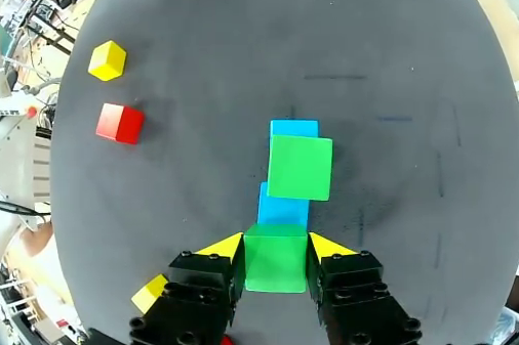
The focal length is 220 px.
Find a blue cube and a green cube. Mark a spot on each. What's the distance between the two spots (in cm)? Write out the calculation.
Blue cube: pixel (275, 210), depth: about 12.6 cm
Green cube: pixel (301, 160), depth: about 10.1 cm
Difference in the image plane: about 3.3 cm
Depth difference = 12.6 - 10.1 = 2.5 cm
Distance = sqrt(difference in the image plane^2 + depth difference^2) = sqrt(3.3^2 + 2.5^2) = 4.1 cm
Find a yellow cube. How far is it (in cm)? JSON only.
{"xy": [114, 52], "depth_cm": 15.1}
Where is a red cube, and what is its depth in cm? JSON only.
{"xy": [120, 123], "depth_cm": 13.7}
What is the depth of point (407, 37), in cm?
16.6
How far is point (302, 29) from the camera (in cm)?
16.9
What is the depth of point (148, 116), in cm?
16.5
